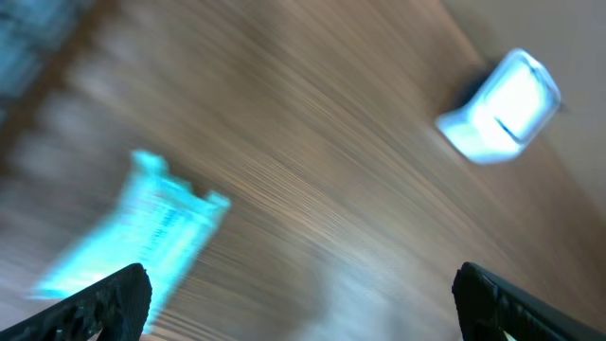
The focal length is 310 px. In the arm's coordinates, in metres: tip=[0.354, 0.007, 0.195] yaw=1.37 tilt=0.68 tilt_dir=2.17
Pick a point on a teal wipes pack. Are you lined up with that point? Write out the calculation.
Teal wipes pack: pixel (161, 225)
Going straight down, the gripper lands at: (194, 214)
Offset right in the image ≈ -0.025 m
Offset up in the image ≈ -0.007 m
Image right, in the arm's axes = (cos(yaw), sin(yaw)) = (cos(1.37), sin(1.37)) = (0.199, 0.980)
Image up, in the arm's axes = (-sin(yaw), cos(yaw)) = (-0.980, 0.199)
Move = offset right × image right + offset up × image up = -0.025 × (0.199, 0.980) + (-0.007) × (-0.980, 0.199) = (0.002, -0.026) m
Target = tip + move = (0.354, 0.007) + (0.002, -0.026) = (0.356, -0.019) m
Length of the move = √(0.002² + (-0.026)²) = 0.026 m
Lined up (within 0.02 m)? 0.026 ≥ 0.02, so no
